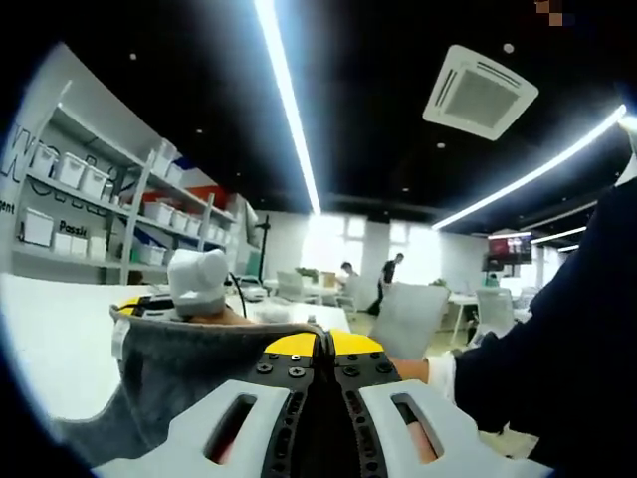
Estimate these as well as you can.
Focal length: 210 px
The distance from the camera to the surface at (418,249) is 5.41 meters.
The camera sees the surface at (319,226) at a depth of 5.75 meters.
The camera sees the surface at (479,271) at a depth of 5.05 meters.
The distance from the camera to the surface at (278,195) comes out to 4.90 meters.
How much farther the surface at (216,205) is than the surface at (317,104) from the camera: 2.09 meters.
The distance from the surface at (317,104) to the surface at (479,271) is 6.17 meters.
